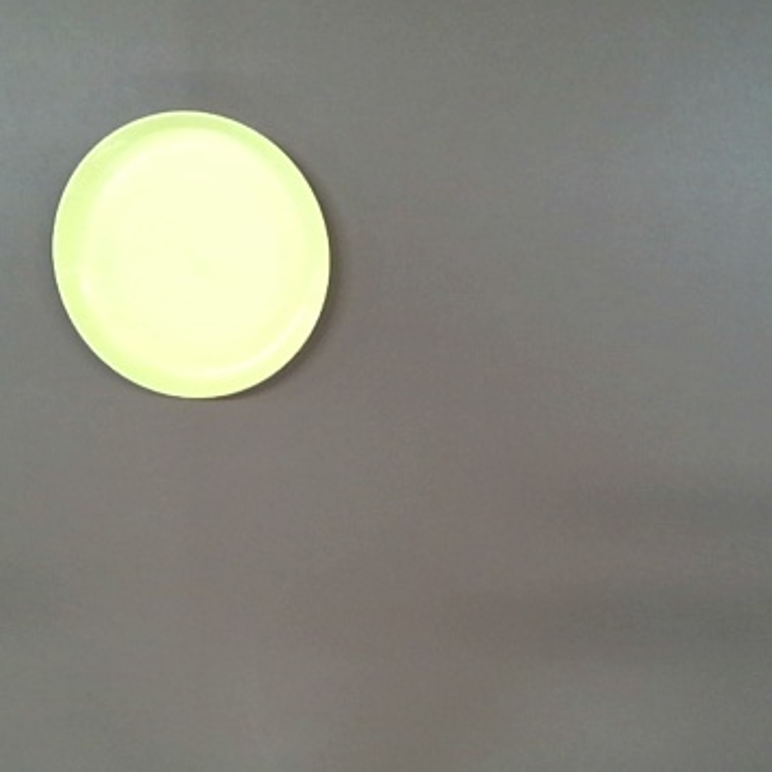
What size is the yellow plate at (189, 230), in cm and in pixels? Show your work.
Physical size ≈ 18.6 cm
Edge pixels: (191, 113), (191, 396)
Size in the image = 396 - 113 = 283 px
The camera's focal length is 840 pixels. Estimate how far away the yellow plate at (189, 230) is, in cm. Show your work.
Distance from the camera = focal length * physical size / size in the image = 840 * 18.6 / 283 = 55.2 cm
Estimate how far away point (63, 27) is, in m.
0.536
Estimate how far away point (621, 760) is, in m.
0.674
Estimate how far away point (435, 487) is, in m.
0.616
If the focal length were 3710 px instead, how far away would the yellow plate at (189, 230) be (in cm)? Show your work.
Distance from the camera = focal length * physical size / size in the image = 3710 * 18.6 / 283 = 243.8 cm
